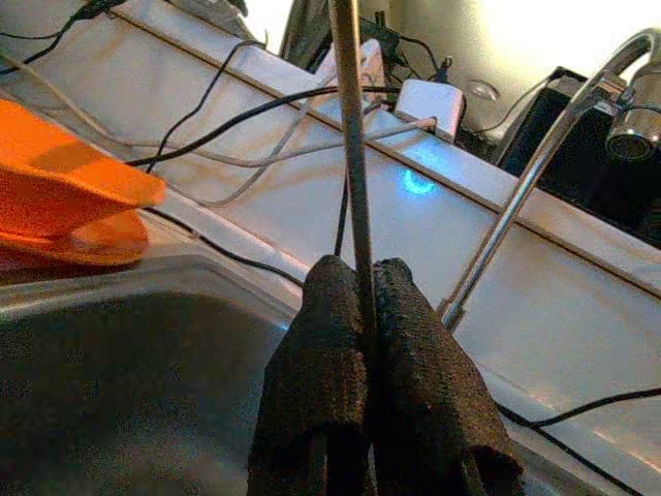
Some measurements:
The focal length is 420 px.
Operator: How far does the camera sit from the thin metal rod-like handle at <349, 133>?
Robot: about 0.066 meters
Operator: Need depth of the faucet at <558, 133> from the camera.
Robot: about 0.381 meters
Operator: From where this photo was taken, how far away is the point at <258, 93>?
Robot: about 0.487 meters
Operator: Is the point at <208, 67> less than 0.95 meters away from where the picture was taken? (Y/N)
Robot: Y
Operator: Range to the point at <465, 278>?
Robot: about 0.412 meters
